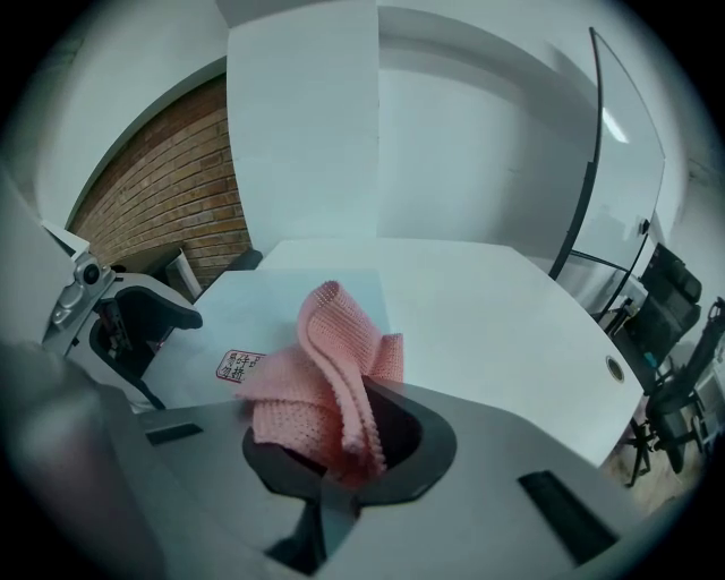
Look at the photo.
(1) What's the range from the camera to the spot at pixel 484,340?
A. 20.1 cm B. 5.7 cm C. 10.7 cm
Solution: A
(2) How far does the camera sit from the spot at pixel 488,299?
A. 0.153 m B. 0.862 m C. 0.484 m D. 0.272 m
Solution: D
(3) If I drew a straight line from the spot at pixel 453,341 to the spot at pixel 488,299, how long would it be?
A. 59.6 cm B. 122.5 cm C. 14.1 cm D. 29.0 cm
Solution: C
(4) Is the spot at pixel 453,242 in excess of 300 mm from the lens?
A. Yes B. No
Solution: A
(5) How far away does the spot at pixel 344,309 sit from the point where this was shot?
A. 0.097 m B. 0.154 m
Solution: A
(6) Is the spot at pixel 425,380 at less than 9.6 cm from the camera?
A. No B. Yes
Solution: A
